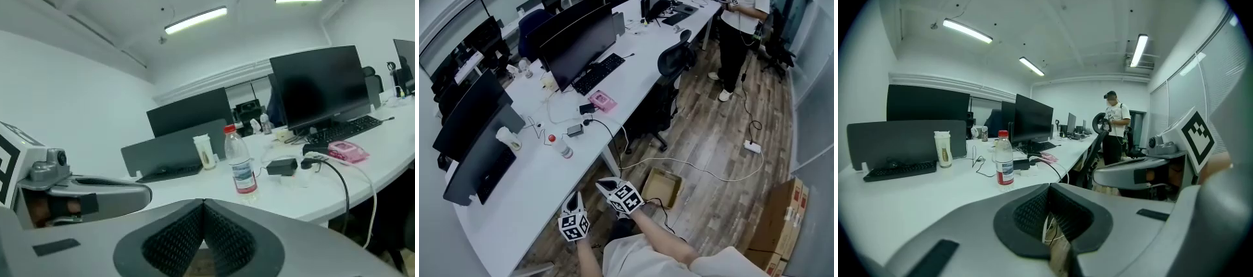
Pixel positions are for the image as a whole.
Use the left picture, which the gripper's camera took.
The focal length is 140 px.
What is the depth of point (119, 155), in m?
1.905
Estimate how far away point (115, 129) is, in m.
1.982
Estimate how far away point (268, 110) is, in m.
1.438
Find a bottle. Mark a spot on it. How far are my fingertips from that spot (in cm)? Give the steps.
Where the fingertips would meet: pixel (199, 196), depth ≈ 10.7 cm
Bottle: pixel (239, 161), depth ≈ 35.5 cm
Ahead = object depth − fingertip depth = 35.5 − 10.7 = 24.8 cm
Right of the fingertips ≈ 8.8 cm
Down from the fingertips ≈ 2.8 cm
Distance = √(ahead² + right² + down²) = √(24.8² + 8.8² + 2.8²) = 26.5 cm
